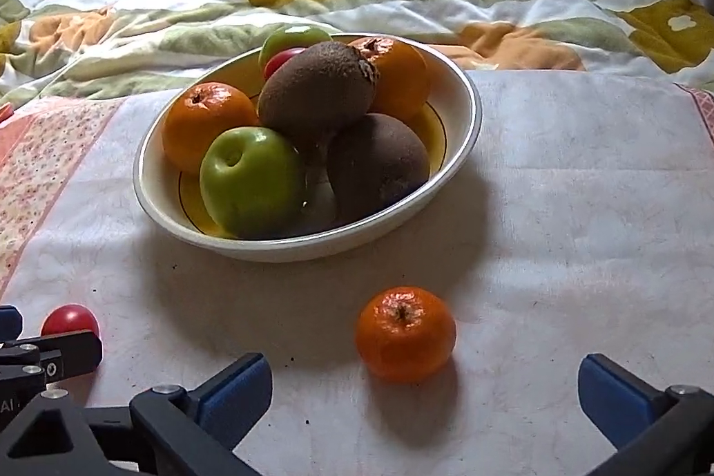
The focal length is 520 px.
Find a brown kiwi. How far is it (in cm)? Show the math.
Location: (377, 160)
Edges: (330, 187), (417, 137)
Apparent size = sqrt((417 - 330)^2 + (187 - 137)^2) = 100 px
True size: about 4.8 cm
Depth = focal length * true size / apparent size = 520 * 4.8 / 100 = 25.0 cm
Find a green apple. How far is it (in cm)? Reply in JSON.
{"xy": [250, 173], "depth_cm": 22.2}
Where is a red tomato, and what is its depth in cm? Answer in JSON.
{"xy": [66, 319], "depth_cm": 20.1}
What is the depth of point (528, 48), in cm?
68.2
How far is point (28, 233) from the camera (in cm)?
27.7
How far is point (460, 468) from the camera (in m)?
0.179
